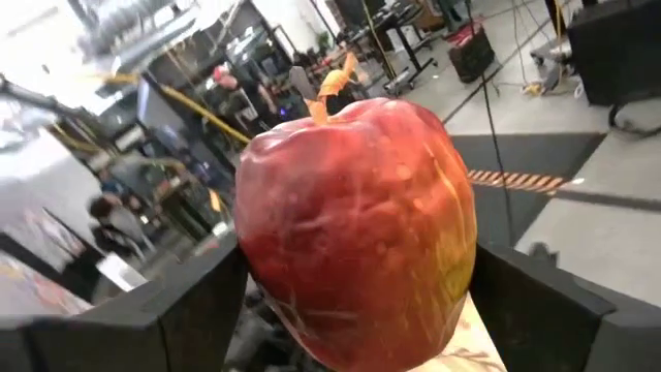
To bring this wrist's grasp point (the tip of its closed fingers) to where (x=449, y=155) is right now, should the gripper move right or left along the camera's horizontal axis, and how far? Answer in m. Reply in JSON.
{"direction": "right", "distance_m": 0.022}

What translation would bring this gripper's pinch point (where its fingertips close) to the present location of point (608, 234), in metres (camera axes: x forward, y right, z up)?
(1.364, 1.240, -0.186)

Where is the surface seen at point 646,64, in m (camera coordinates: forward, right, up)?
(1.804, 1.728, 0.670)

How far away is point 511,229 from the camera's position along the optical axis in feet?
5.893

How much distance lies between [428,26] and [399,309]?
5942 mm

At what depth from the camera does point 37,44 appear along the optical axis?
3.227 meters

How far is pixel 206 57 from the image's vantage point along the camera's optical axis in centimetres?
477.5

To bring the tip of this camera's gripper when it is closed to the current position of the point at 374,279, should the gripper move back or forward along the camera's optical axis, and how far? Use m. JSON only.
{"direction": "back", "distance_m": 0.028}

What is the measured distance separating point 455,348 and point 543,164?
1.911 m

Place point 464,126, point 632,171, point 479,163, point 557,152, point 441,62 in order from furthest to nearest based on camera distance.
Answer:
point 441,62
point 464,126
point 479,163
point 557,152
point 632,171

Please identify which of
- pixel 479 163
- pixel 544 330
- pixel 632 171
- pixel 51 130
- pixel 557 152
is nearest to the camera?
pixel 544 330

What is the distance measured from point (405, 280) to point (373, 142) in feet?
0.114

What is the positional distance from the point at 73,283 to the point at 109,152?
154.5 cm

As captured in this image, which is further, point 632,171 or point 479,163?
point 479,163

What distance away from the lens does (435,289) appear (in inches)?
3.36

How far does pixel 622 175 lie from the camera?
1.667 m

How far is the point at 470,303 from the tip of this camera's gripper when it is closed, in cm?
58.6

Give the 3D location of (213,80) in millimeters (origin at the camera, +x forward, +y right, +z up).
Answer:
(4822, -1649, 1558)

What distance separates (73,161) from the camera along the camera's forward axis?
3.817 metres

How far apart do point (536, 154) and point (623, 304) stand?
2.485 meters

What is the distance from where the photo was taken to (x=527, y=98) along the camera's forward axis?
9.048ft

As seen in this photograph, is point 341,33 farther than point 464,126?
Yes

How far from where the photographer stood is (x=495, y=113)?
288.4 centimetres

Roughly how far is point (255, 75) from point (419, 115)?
17.655 ft

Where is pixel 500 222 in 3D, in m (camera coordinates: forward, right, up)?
(1.883, 0.976, -0.195)

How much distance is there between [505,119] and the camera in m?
2.697
